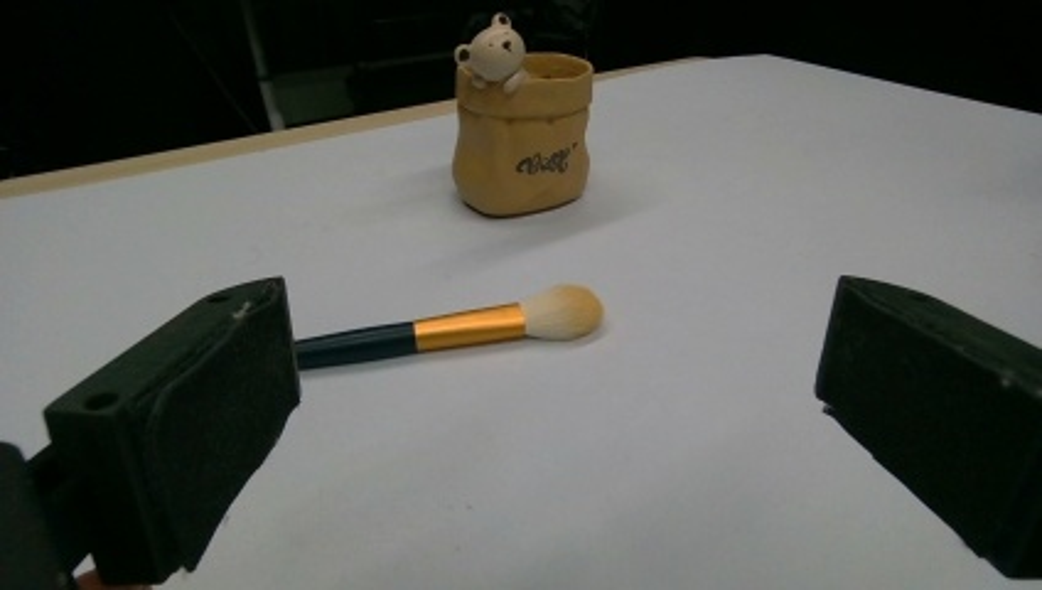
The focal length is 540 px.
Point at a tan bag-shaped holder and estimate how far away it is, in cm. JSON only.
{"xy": [522, 156], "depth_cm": 29.3}
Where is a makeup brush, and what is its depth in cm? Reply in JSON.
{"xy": [559, 313], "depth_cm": 22.4}
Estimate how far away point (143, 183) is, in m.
0.346
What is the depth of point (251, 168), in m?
0.369
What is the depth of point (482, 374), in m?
0.207
